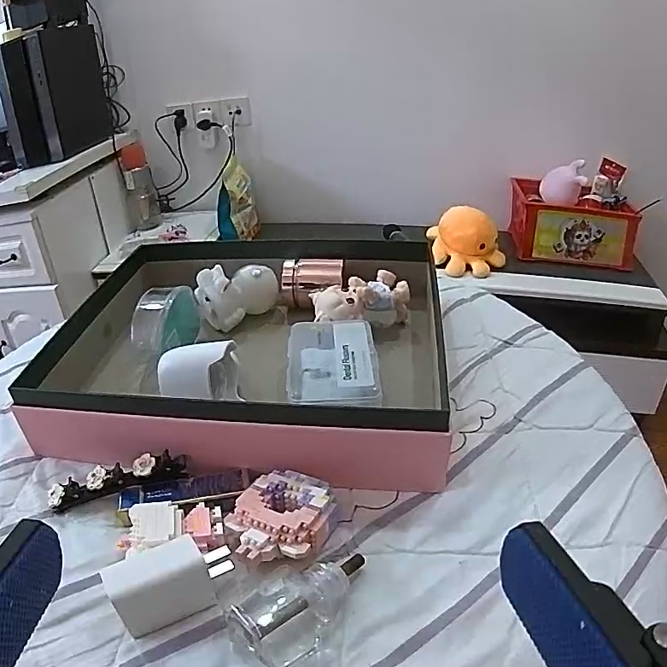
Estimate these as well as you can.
Input: Quick check: width of the pink brick model located at x=284, y=515, in inches? Leave out the unit.
Output: 2.3
Input: Please compute the straight-line distance between the flowered hair clip located at x=147, y=469 and the orange plush located at x=465, y=233. I need it in inches. Leave out the unit.
Output: 40.9
Input: Which is nearer to the camera, would you say: the white charger located at x=160, y=584 or the orange plush?
Output: white charger
Input: Checking: how far is the white charger located at x=160, y=584 from the pink brick model located at x=284, y=515, in inches? Leave out the unit.
Output: 2.9
Input: Depth of the flowered hair clip from the viewer, in inches? Leave out the unit.
Output: 11.8
